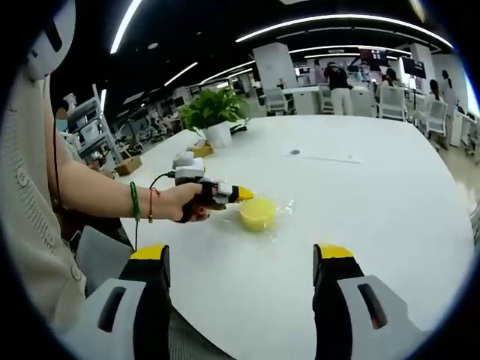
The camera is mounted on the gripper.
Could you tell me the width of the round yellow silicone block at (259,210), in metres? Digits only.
0.07

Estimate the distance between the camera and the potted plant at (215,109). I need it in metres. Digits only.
0.74

